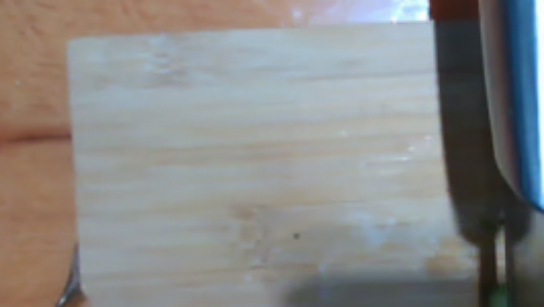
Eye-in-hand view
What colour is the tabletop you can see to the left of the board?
The tabletop is an orange-brown colour.

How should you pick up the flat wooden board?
Grip it firmly by an edge and keep it level.

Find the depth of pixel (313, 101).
I'd say 28.7 cm.

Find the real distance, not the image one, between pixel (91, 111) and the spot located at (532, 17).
About 15.4 cm.

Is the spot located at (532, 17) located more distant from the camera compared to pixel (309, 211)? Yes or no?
no

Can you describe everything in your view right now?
I see a pale wooden board with a light grain lying on an orange-brown surface. At the right edge there is a shiny, bluish-silver object casting a dark shadow, and a bit of something curved and dark shows at the lower left. The image is rather blurry.

